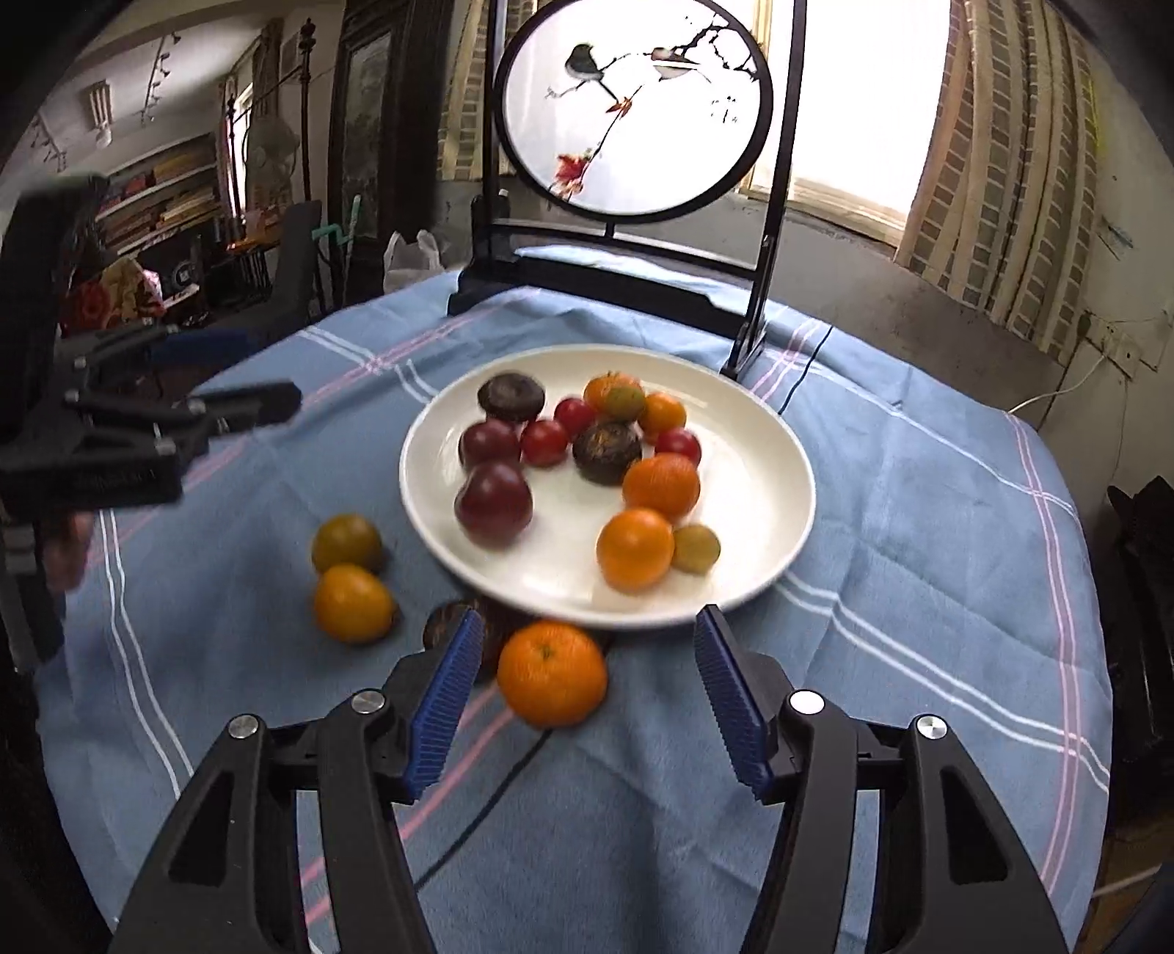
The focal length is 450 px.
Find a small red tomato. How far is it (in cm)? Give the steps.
Pixel: (544, 439)
Opposite edges: (544, 420), (544, 467)
Apparent size = 467 − 420 = 47 px
True size ≈ 3.0 cm
Distance from the camera = focal length × true size / apparent size = 450 × 3.0 / 47 = 28.7 cm
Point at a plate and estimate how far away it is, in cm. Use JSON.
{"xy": [756, 468], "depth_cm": 29.6}
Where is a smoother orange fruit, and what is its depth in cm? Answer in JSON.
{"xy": [552, 671], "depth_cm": 16.6}
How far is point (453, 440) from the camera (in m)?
0.294
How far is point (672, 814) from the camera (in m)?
0.140
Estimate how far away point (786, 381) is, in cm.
42.6
